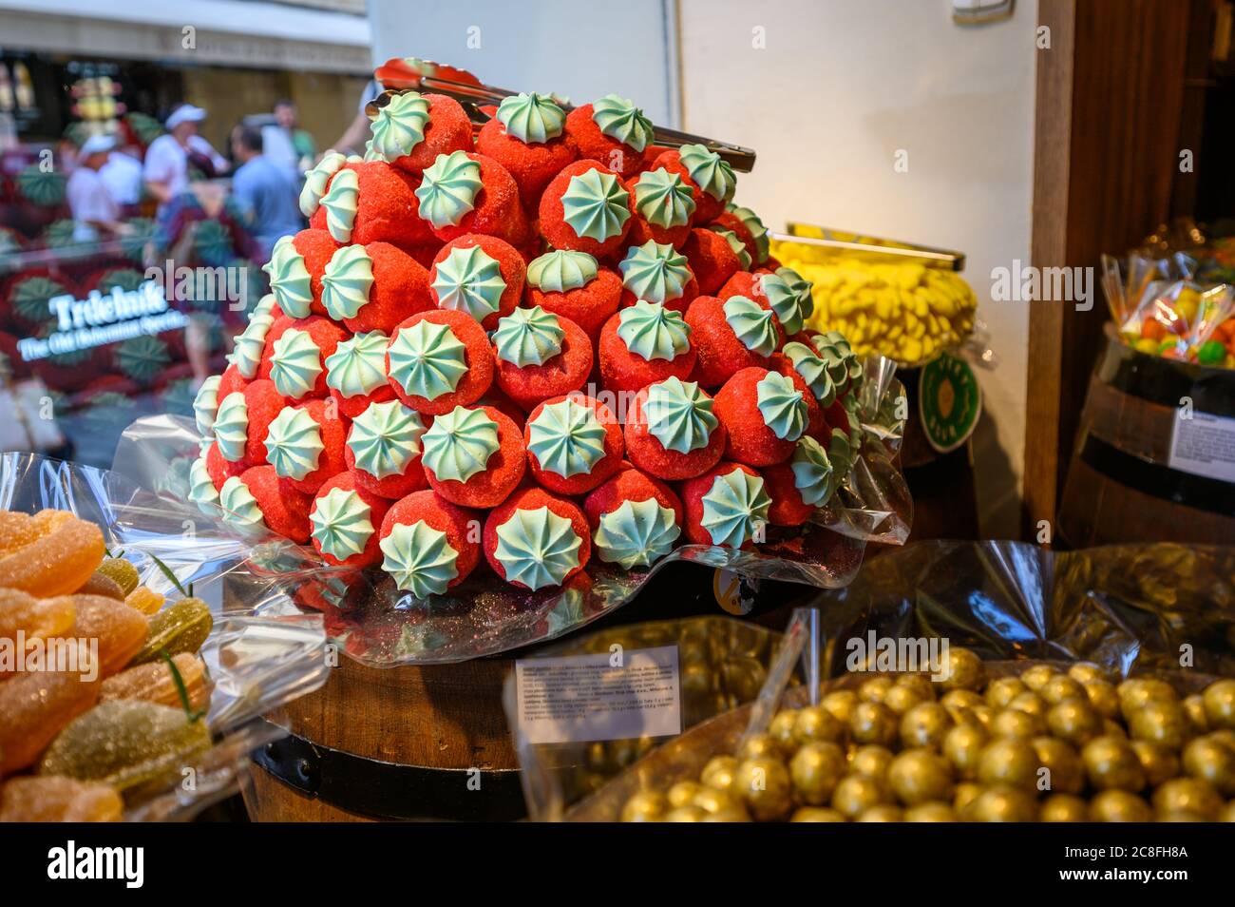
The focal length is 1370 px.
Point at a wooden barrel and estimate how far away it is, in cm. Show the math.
Pixel: (437, 725)
Edges: (250, 804), (807, 588)
Size in pixels = √((807 - 250)² + (804 - 588)²) = 597 px
Physical size ≈ 33.0 cm
Distance from the camera = focal length × physical size / size in pixels = 1370 × 33.0 / 597 = 75.7 cm
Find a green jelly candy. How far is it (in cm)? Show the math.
Pixel: (126, 744)
Edges: (44, 754), (209, 734)
Size in pixels = √((209 - 44)² + (754 - 734)²) = 166 px
Physical size ≈ 7.2 cm
Distance from the camera = focal length × physical size / size in pixels = 1370 × 7.2 / 166 = 59.4 cm
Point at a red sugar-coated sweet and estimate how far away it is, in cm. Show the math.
Pixel: (383, 206)
Edges: (328, 184), (431, 230)
Size in pixels = √((431 - 328)² + (230 - 184)²) = 113 px
Physical size ≈ 6.5 cm
Distance from the camera = focal length × physical size / size in pixels = 1370 × 6.5 / 113 = 78.8 cm
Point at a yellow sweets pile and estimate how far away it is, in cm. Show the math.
Pixel: (883, 301)
Edges: (772, 252), (972, 329)
Size in pixels = √((972 - 772)² + (329 - 252)²) = 214 px
Physical size ≈ 18.5 cm
Distance from the camera = focal length × physical size / size in pixels = 1370 × 18.5 / 214 = 118.4 cm
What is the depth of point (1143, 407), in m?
1.110
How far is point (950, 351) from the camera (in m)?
1.219
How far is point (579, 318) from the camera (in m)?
0.773
